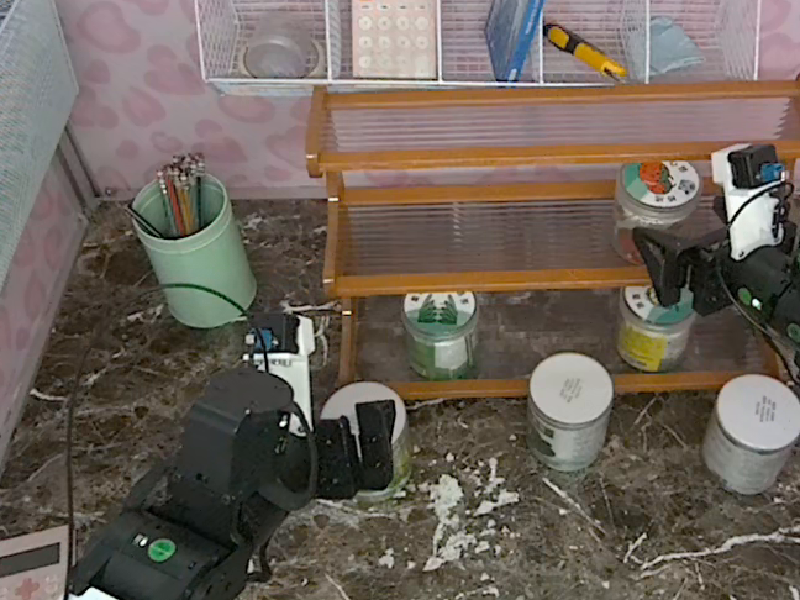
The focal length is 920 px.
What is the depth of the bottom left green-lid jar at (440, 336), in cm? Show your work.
Physical size ≈ 10.6 cm
Endpoints: (440, 290), (440, 383)
Apparent size = 383 - 290 = 93 px
Depth = focal length * physical size / apparent size = 920 * 10.6 / 93 = 104.9 cm
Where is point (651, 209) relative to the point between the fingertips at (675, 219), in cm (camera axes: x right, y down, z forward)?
-2.1, -1.0, 1.5
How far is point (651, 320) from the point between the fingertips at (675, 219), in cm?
14.0
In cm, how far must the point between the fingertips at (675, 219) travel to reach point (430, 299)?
27.6
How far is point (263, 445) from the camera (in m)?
0.588
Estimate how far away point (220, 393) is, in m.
0.590
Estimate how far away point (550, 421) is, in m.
0.911
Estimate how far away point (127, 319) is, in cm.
111.0
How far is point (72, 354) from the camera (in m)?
1.079
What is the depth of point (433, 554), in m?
0.916
